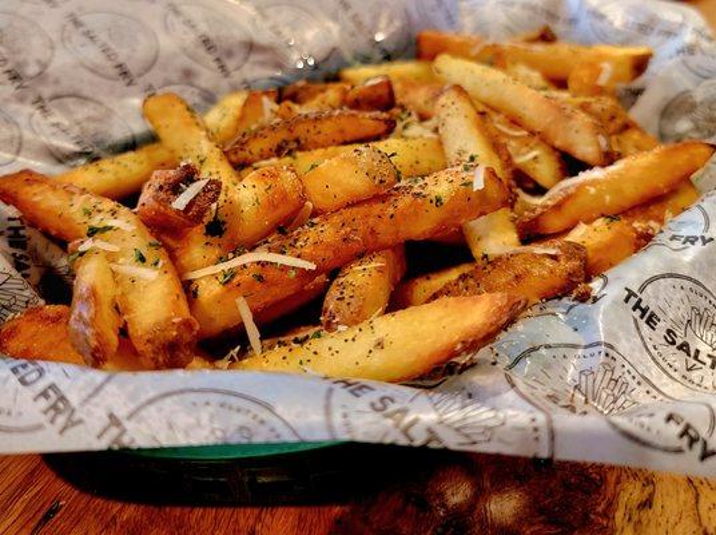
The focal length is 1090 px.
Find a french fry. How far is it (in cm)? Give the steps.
Pixel: (347, 240)
Endpoints: (193, 309), (494, 175)
Size in the image = √((494 − 193)² + (309 − 175)²) = 329 px
True size ≈ 8.1 cm
Depth = focal length × true size ÷ size in the image = 1090 × 8.1 ÷ 329 = 26.8 cm
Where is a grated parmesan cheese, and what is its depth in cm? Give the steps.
Pixel: (249, 260)
Endpoints: (182, 276), (314, 264)
Size in the image = √((314 − 182)² + (276 − 264)²) = 133 px
True size ≈ 3.1 cm
Depth = focal length × true size ÷ size in the image = 1090 × 3.1 ÷ 133 = 25.4 cm
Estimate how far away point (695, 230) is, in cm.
28.9
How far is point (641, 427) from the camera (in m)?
0.226
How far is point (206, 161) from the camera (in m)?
0.302
